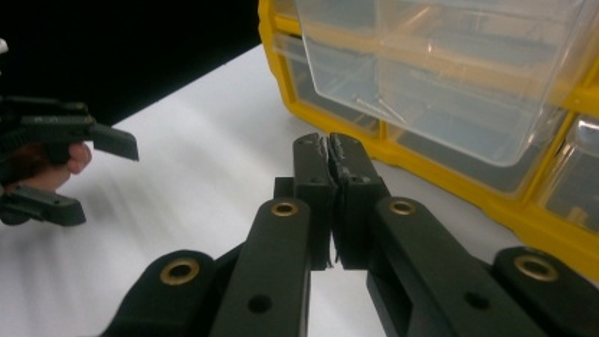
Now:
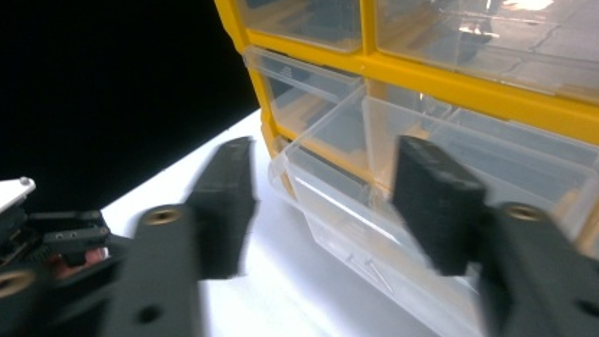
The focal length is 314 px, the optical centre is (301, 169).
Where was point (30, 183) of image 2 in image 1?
[1, 43]
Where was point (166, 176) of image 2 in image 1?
[160, 106]
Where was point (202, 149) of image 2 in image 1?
[198, 81]
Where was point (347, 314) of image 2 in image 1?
hidden
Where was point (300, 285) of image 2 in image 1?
hidden
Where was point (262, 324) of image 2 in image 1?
hidden
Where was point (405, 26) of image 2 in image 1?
out of view
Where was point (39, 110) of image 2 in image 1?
[27, 44]
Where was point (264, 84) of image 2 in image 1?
out of view
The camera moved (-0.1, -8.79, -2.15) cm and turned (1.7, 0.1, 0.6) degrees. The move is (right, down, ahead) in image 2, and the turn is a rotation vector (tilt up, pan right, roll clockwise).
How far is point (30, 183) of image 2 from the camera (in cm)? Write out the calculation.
In image 1: (1, 43)
Lens distortion: small
With the camera's turn undone = (1, 43) rotated by (-1.7, -0.1, -0.6) degrees = (2, 57)
Parallax in y = 57 - 183 = -126 px
Pixels from centre = 57 - 169 = -112 px
Depth = (focal length * move down - pixels from centre * move ahead) / parallax = (314 * (-8.79) - (-112) * (-2.15)) / (-126) = (-2760.06 - 240.8) / (-126) = -3000.86 / (-126) = 23.8 cm
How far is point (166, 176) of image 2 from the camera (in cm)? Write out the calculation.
In image 1: (160, 106)
Lens distortion: small
With the camera's turn undone = (160, 106) rotated by (-1.7, -0.1, -0.6) degrees = (160, 117)
Parallax in y = 117 - 176 = -59 px
Pixels from centre = 117 - 169 = -52 px
Depth = (focal length * move down - pixels from centre * move ahead) / parallax = (314 * (-8.79) - (-52) * (-2.15)) / (-59) = (-2760.06 - 111.8) / (-59) = -2871.86 / (-59) = 48.7 cm
